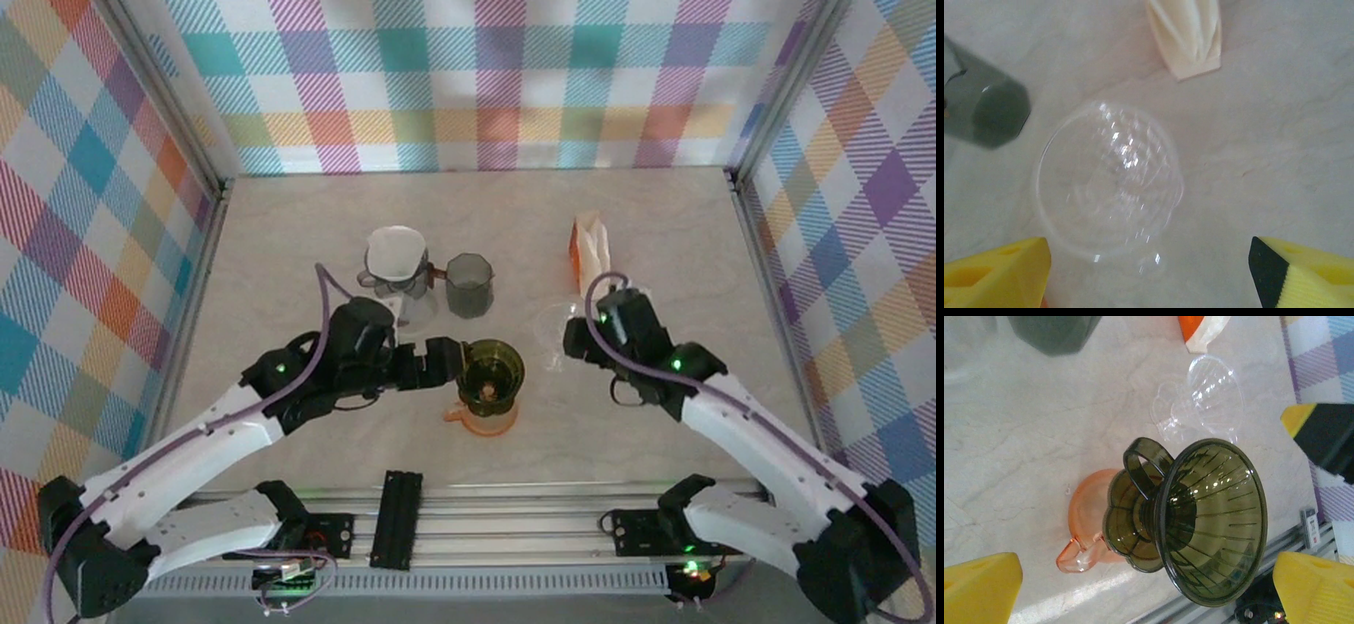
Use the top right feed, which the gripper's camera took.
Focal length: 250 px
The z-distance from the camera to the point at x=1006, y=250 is 8 cm.
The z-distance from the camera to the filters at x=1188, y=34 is 23 cm.
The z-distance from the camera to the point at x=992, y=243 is 27 cm.
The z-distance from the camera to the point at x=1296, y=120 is 23 cm.
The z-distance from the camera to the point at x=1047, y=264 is 9 cm.
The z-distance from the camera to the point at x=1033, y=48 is 32 cm.
